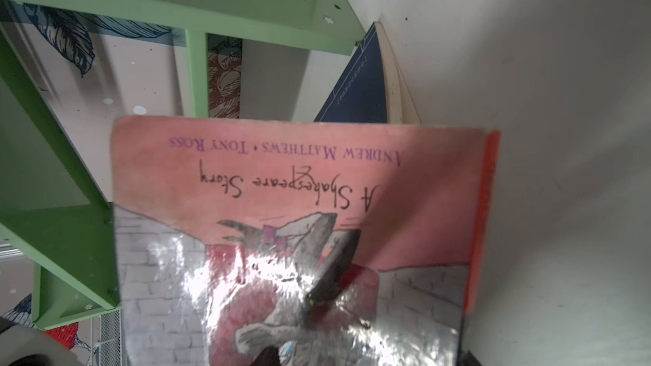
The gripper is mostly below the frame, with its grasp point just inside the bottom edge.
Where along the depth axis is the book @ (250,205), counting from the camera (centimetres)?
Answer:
8.8
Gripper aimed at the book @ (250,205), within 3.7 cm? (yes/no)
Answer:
no
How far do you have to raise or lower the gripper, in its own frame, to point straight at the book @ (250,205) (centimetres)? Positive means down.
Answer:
-5.0
